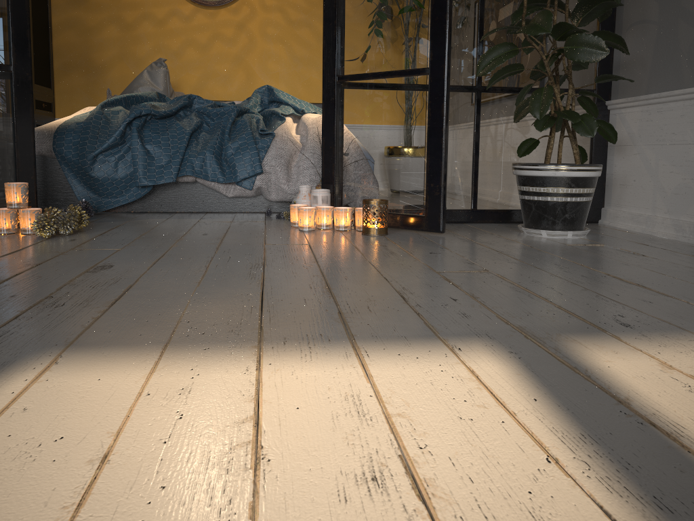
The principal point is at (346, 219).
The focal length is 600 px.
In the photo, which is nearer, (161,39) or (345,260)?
(345,260)

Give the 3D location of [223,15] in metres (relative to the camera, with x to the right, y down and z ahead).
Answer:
(-1.07, -1.76, 5.18)

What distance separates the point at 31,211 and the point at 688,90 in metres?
2.56

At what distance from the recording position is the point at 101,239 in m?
2.19

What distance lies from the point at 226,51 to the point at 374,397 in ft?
15.9

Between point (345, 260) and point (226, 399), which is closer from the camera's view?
point (226, 399)

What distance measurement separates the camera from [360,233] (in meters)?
2.48

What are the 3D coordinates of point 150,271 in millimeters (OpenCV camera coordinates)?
(-527, 140, 1611)

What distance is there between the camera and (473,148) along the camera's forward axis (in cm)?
286

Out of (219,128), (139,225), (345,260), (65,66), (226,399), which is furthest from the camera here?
(65,66)

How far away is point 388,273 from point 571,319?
0.55m

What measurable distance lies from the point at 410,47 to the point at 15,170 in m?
1.74

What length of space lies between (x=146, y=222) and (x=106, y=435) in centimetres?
217

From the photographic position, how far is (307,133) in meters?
3.23

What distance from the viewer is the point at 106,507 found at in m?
0.54

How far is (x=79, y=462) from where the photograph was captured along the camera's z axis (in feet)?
2.02

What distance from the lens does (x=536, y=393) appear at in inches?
32.2

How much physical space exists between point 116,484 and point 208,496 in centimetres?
9

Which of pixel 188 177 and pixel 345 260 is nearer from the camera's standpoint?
pixel 345 260

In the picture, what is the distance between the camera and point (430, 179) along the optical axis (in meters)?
2.43

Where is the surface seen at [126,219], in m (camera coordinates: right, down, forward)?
(-1.05, 0.00, 2.85)

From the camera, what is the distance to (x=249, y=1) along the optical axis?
5.20m

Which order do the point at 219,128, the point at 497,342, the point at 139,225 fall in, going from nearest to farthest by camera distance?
the point at 497,342, the point at 139,225, the point at 219,128
